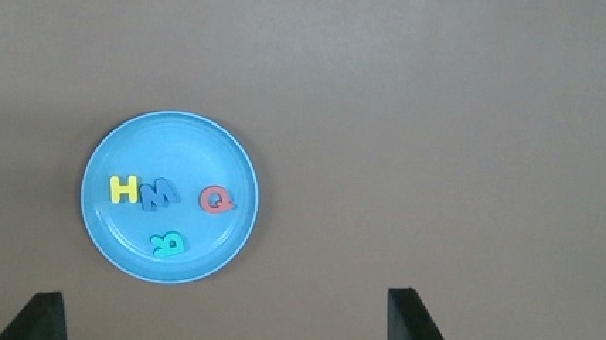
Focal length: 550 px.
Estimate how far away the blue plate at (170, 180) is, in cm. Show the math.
True span ~ 19.7 cm
Edge pixels: (81, 196), (256, 196)
Span in the image = 256 - 81 = 175 px
Depth = focal length * true span / span in the image = 550 * 19.7 / 175 = 61.9 cm
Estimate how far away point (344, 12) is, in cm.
63.9
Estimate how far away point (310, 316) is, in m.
0.66
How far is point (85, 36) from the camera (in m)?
0.62
